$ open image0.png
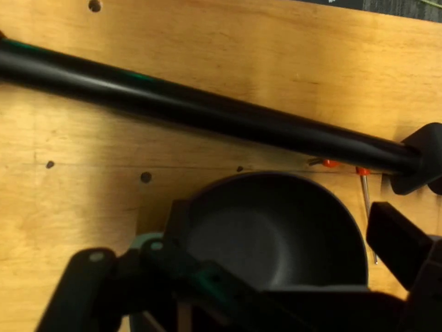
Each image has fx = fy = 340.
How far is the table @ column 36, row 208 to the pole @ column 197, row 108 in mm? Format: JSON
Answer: {"value_mm": 141}
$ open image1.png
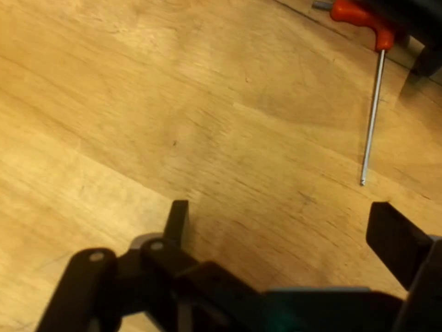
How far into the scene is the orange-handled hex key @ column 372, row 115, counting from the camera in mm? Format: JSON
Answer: {"value_mm": 227}
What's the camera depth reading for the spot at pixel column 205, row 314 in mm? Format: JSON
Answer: {"value_mm": 94}
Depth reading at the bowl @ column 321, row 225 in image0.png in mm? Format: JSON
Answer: {"value_mm": 254}
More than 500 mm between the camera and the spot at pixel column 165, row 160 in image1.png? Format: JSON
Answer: {"value": false}
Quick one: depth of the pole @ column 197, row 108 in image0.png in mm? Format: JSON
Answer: {"value_mm": 230}
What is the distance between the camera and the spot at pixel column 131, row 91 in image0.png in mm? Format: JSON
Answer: {"value_mm": 218}
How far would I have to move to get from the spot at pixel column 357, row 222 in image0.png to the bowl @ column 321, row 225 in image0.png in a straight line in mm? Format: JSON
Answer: {"value_mm": 87}
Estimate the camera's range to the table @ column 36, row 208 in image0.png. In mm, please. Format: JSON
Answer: {"value_mm": 249}
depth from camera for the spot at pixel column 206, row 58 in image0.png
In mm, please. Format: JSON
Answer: {"value_mm": 269}
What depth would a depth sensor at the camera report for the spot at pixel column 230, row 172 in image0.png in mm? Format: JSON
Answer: {"value_mm": 284}
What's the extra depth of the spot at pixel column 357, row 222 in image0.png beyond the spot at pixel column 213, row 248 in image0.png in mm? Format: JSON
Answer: {"value_mm": 57}
